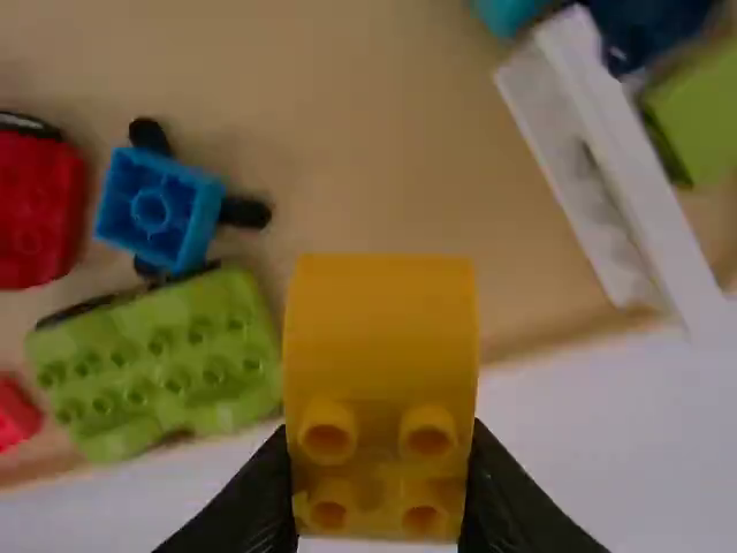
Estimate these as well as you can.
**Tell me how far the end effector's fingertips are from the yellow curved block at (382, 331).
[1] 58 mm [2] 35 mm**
2

